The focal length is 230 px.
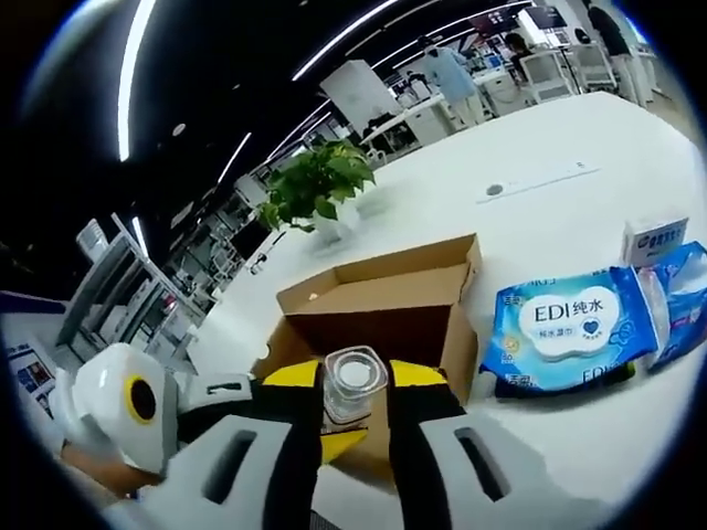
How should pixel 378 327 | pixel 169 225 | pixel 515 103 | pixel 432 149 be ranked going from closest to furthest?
pixel 378 327
pixel 432 149
pixel 515 103
pixel 169 225

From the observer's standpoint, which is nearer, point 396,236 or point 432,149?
point 396,236

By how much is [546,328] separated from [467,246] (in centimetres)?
17.8

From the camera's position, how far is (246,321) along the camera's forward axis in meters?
0.741

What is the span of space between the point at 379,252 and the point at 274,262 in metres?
0.695

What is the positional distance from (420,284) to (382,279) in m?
0.113

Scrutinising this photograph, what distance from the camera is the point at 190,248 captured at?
514.8 centimetres

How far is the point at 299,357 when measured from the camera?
0.376 m

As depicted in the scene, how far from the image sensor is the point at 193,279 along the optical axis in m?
4.844

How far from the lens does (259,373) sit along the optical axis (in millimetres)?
314

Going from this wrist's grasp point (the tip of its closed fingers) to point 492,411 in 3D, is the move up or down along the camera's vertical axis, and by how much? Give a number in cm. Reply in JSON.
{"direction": "down", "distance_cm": 9.0}

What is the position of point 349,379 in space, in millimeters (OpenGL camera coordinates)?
(-2, -58, -104)

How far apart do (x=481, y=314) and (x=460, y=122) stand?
305.2 cm

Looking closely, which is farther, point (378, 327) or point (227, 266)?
point (227, 266)

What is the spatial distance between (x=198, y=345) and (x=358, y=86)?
5.637m

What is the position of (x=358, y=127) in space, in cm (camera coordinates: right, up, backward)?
(9.2, 323.7, -497.9)

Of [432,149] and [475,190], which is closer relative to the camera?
[475,190]

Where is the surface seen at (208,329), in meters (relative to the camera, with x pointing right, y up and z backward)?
(-0.813, -0.380, -1.069)

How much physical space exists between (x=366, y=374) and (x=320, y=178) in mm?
571

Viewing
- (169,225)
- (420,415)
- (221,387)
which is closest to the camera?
(420,415)

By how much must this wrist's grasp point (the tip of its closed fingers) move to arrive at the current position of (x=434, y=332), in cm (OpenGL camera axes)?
(7.0, -1.8, -9.3)

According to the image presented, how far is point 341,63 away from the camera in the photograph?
12.954ft

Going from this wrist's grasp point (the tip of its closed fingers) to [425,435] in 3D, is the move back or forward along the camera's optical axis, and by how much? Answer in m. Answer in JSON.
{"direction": "back", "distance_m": 0.078}

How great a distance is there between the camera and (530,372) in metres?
0.133

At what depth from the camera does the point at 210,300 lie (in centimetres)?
455.4

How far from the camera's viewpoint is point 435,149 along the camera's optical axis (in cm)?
80.7

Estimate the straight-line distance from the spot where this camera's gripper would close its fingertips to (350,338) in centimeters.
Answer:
19.5
